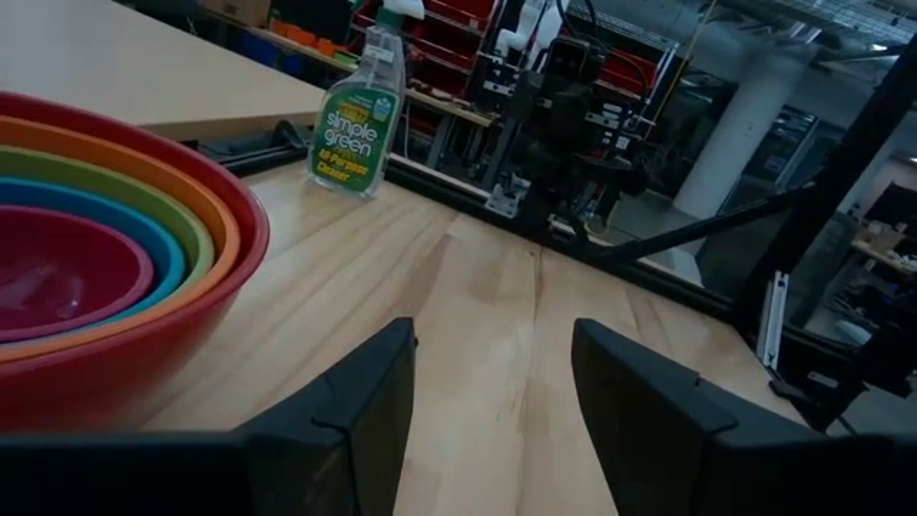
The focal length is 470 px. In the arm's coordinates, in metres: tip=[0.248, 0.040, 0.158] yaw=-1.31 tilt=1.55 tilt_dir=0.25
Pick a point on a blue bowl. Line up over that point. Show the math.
Blue bowl: pixel (36, 194)
Spot straight below the gripper: below the image
Gap right in the image ~ -0.238 m
Gap up in the image ~ 0.165 m
Image right, in the arm's axes = (cos(yaw), sin(yaw)) = (cos(-1.31), sin(-1.31)) = (0.258, -0.966)
Image up, in the arm's axes = (-sin(yaw), cos(yaw)) = (0.966, 0.258)
Move = gap right * image right + gap up * image up = -0.238 * (0.258, -0.966) + 0.165 * (0.966, 0.258) = (0.098, 0.272) m
Target = tip + move = (0.248, 0.040) + (0.098, 0.272) = (0.346, 0.312) m
Distance to move = sqrt(0.098**2 + 0.272**2) = 0.289 m
Already lined up (within 0.02 m)? 0.289 >= 0.02, so no
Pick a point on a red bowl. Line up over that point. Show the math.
Red bowl: pixel (68, 387)
Spot straight below the gripper: below the image
Gap right in the image ~ -0.115 m
Gap up in the image ~ 0.024 m
Image right, in the arm's axes = (cos(yaw), sin(yaw)) = (cos(-1.31), sin(-1.31)) = (0.258, -0.966)
Image up, in the arm's axes = (-sin(yaw), cos(yaw)) = (0.966, 0.258)
Move = gap right * image right + gap up * image up = -0.115 * (0.258, -0.966) + 0.024 * (0.966, 0.258) = (-0.006, 0.117) m
Target = tip + move = (0.248, 0.040) + (-0.006, 0.117) = (0.242, 0.157) m
Distance to move = sqrt((-0.006)**2 + 0.117**2) = 0.117 m
Already lined up (within 0.02 m)? 0.117 >= 0.02, so no
